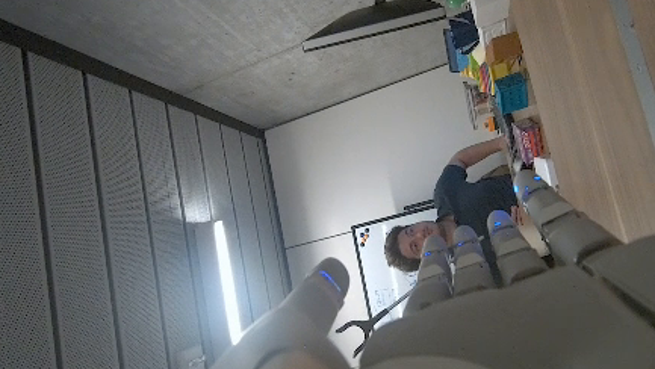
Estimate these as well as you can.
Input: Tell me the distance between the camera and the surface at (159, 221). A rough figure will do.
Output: 1.7 m or so.
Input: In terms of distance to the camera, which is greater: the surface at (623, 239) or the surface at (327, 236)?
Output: The surface at (327, 236), I'd say.
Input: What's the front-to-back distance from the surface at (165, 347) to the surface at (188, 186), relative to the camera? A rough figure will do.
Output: The surface at (188, 186) is 0.4 m farther back.
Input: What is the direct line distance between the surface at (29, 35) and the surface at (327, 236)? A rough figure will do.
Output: My estimate is 1.7 m.
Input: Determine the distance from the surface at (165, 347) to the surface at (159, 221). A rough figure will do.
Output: About 0.5 m apart.
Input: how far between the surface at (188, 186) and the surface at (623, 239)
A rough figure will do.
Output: The distance is about 2.0 m.
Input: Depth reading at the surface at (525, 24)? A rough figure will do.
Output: 0.4 m, roughly.
